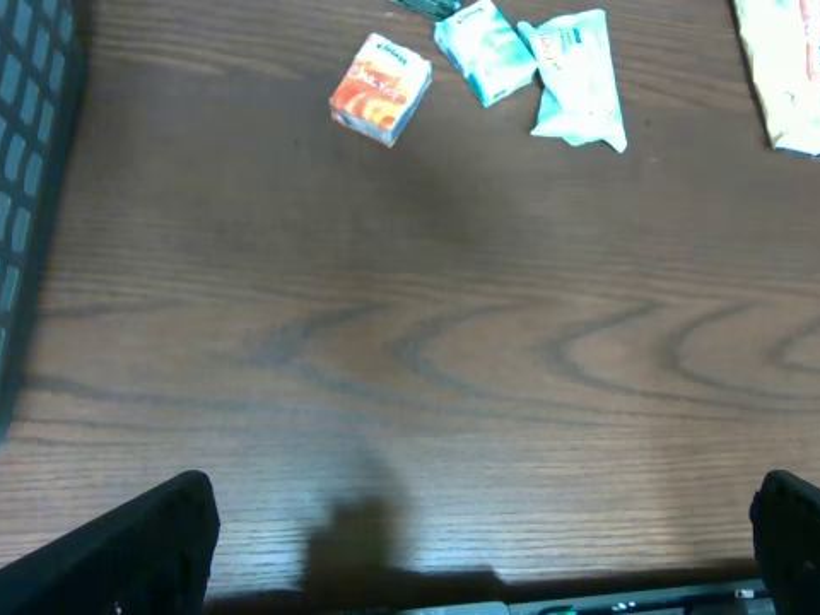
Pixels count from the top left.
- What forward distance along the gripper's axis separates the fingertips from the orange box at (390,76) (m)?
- 0.385 metres.
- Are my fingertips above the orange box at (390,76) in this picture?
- No.
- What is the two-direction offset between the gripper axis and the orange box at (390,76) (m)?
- Left: 0.067 metres, up: 0.046 metres.
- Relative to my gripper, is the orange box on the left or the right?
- Left.
